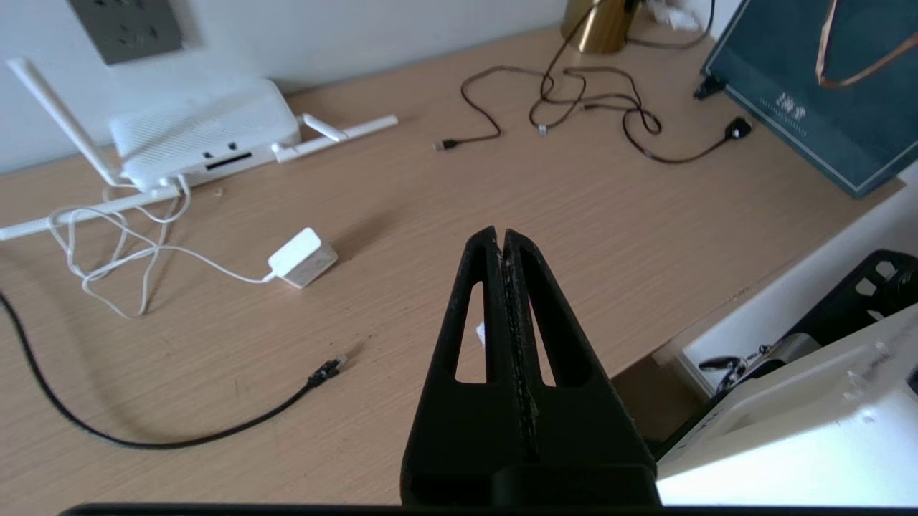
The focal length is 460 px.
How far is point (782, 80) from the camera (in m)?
0.683
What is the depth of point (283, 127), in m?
0.570
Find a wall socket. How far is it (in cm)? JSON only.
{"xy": [132, 27], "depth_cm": 49.0}
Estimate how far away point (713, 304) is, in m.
0.533
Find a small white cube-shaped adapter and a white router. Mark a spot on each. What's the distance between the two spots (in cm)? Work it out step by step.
Small white cube-shaped adapter: pixel (304, 259), depth ≈ 46.5 cm
White router: pixel (215, 135), depth ≈ 55.6 cm
Difference in the image plane ≈ 20.5 cm
Depth difference = 55.6 − 46.5 = 9.1 cm
Straight-line distance = √(difference in the image plane² + depth difference²) = √(20.5² + 9.1²) = 22.4 cm
